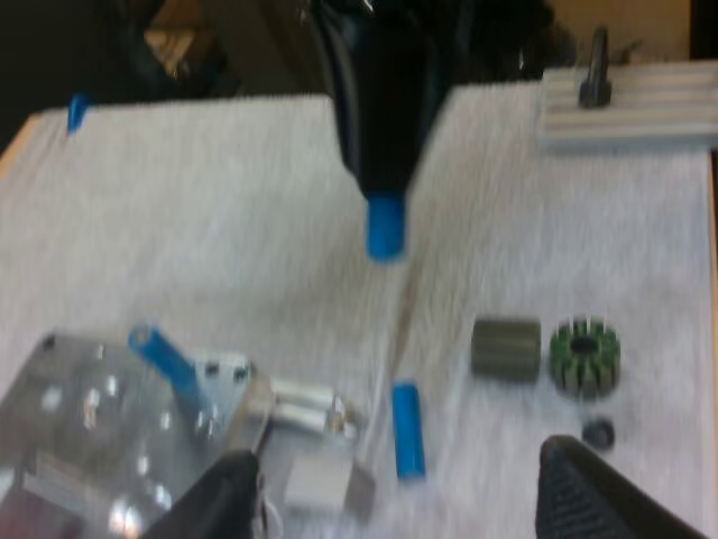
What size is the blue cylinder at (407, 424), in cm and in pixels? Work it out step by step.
True size ≈ 6.4 cm
Edge pixels: (405, 382), (411, 478)
Size in pixels = sqrt((411 - 405)^2 + (478 - 382)^2) = 96 px
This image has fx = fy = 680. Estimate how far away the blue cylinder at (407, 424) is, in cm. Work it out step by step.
Depth = focal length * true size / size in pixels = 680 * 6.4 / 96 = 45.3 cm
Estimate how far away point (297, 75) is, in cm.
178.4
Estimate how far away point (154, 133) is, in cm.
71.9
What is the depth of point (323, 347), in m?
0.50
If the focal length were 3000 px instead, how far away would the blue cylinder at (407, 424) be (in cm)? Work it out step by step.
Depth = focal length * true size / size in pixels = 3000 * 6.4 / 96 = 200.0 cm
